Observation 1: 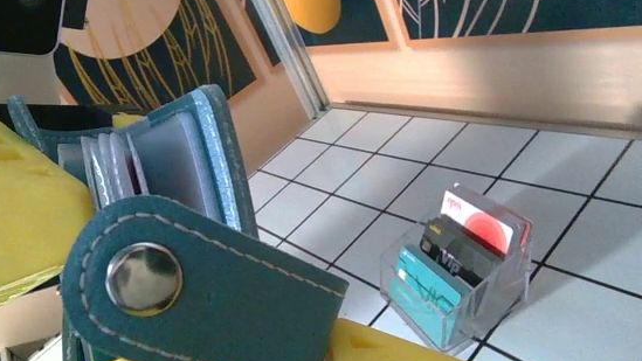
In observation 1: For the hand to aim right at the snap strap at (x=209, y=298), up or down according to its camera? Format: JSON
{"value": "up"}
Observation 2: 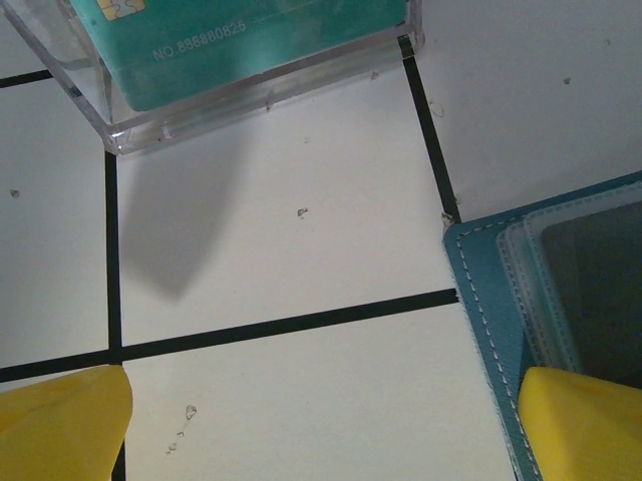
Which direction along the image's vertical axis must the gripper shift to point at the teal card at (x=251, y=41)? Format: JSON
{"value": "up"}
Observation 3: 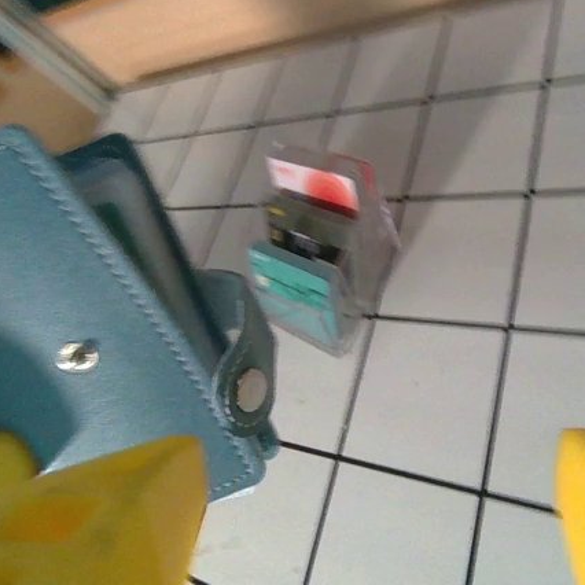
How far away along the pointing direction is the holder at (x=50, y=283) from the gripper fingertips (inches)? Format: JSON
{"value_in": 1.5}
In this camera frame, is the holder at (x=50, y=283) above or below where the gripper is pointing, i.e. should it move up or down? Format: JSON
{"value": "up"}
